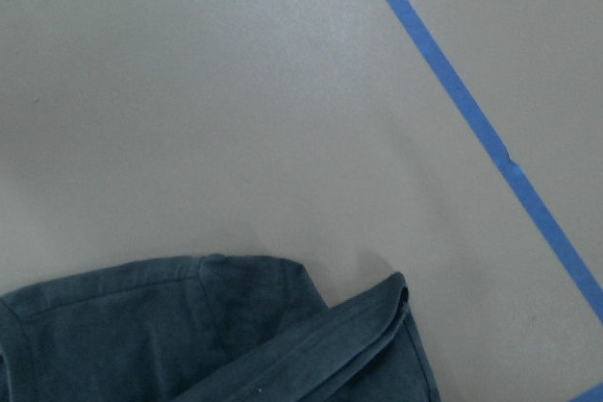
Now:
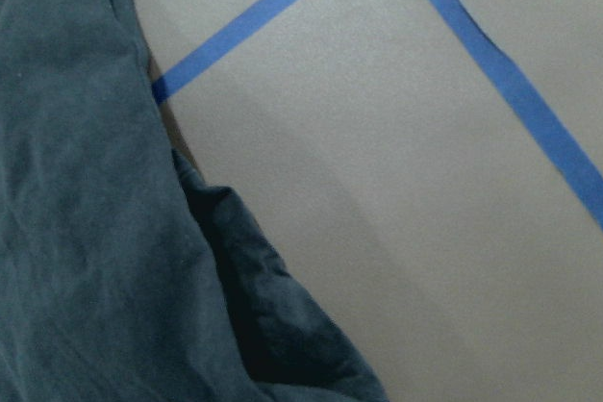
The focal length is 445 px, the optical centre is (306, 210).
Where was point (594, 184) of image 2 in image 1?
out of view
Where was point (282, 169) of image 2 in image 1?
out of view
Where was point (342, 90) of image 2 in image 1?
out of view
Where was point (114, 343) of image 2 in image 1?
out of view
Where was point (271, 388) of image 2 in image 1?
out of view
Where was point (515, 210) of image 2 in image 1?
out of view
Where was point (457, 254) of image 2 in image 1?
out of view
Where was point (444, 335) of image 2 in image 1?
out of view
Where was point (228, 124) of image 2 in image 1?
out of view
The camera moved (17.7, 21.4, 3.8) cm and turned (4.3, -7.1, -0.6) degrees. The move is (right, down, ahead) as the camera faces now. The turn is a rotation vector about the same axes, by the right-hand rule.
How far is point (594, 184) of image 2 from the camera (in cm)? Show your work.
In image 1: out of view, so can't triangulate
Estimated depth ~ 14.3 cm
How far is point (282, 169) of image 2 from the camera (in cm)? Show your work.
In image 1: out of view, so can't triangulate
Estimated depth ~ 16.9 cm
